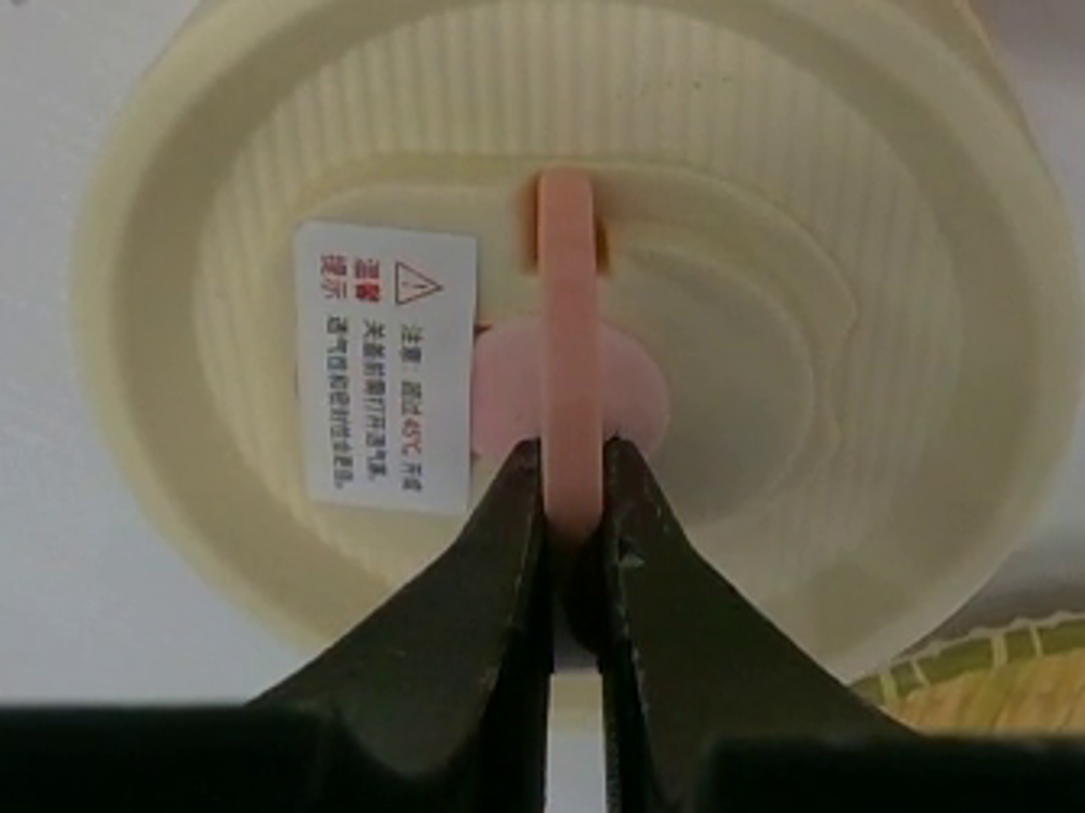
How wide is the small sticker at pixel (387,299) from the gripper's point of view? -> Approx. 2.0 cm
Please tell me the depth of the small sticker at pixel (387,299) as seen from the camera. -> Approx. 14.1 cm
